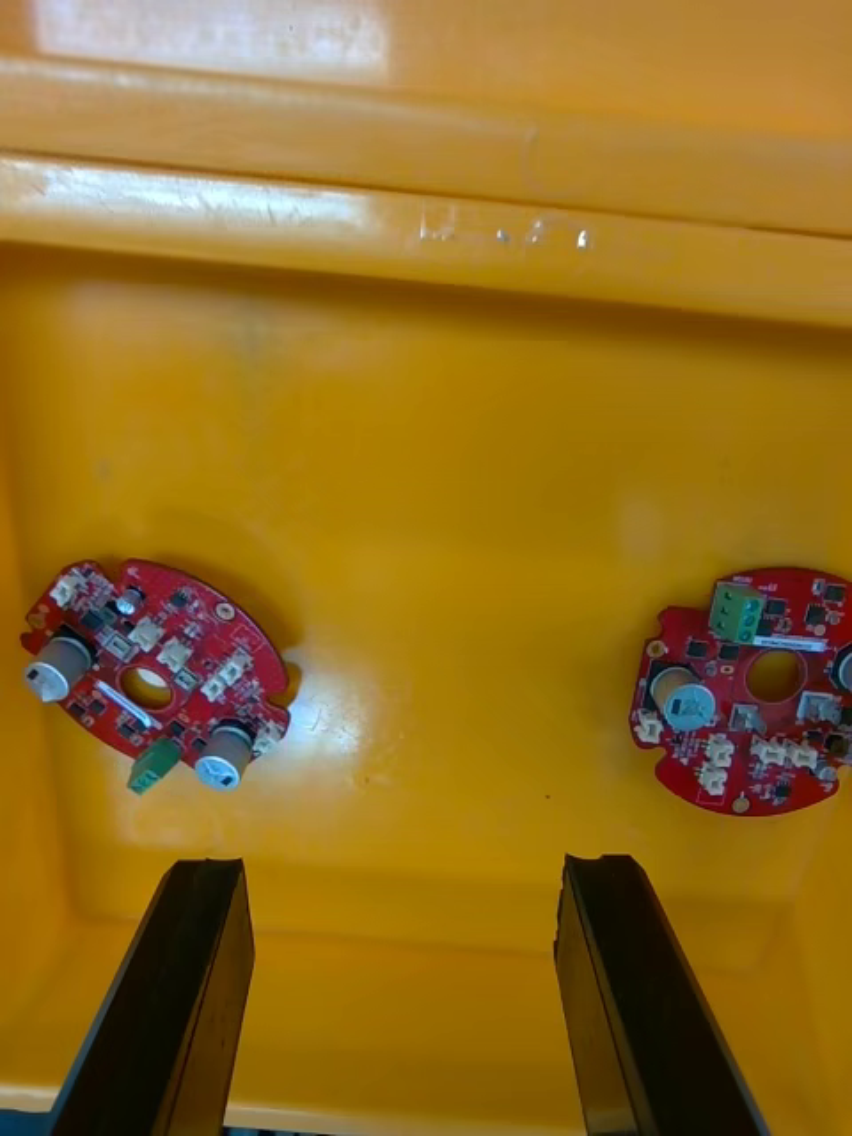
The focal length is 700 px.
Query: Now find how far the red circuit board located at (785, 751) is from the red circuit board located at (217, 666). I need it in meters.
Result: 0.191 meters
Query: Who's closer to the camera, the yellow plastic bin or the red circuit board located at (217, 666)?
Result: the yellow plastic bin
